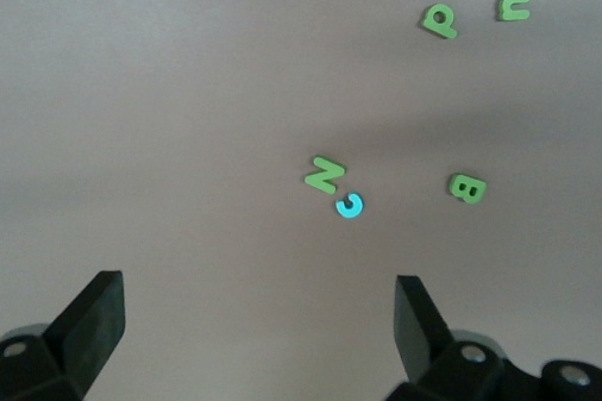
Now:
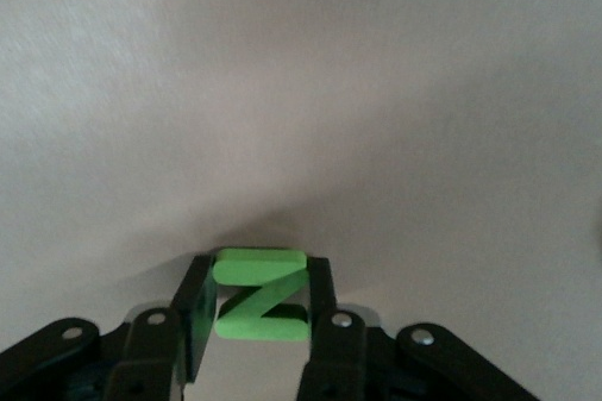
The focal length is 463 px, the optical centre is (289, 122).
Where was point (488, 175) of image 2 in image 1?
[406, 148]
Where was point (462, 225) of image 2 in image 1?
[393, 163]
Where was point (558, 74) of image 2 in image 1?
[437, 119]
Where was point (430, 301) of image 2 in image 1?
[375, 189]
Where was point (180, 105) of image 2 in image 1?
[309, 97]
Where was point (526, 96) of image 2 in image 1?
[425, 124]
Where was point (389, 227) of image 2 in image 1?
[367, 157]
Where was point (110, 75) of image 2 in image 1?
[289, 82]
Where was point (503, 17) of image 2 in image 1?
[422, 95]
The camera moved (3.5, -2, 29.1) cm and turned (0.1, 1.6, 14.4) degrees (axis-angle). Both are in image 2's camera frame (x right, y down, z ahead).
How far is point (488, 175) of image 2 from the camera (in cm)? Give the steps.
Same point in image 1: (406, 148)
Lens distortion: small
Corrected for the turn = (406, 148) rotated by (-0.1, -1.6, -14.4) degrees = (395, 121)
Shift in x = 395 - 488 = -93 px
Pixels from centre = 395 - 289 = 106 px
Depth = (focal length * move right - pixels from centre * move ahead) / shift = (463 * 3.5 - 106 * 29.1) / (-93) = (1620.5 - 3084.6) / (-93) = -1464.1 / (-93) = 15.7 cm
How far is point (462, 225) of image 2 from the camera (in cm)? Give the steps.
Same point in image 1: (393, 163)
Lens distortion: small
Corrected for the turn = (393, 163) rotated by (-0.1, -1.6, -14.4) degrees = (387, 138)
Shift in y = 138 - 225 = -87 px
Pixels from centre = 138 - 122 = 16 px
Depth = (focal length * move down - pixels from centre * move ahead) / shift = (463 * (-2) - 16 * 29.1) / (-87) = (-926 - 465.6) / (-87) = -1391.6 / (-87) = 16.0 cm
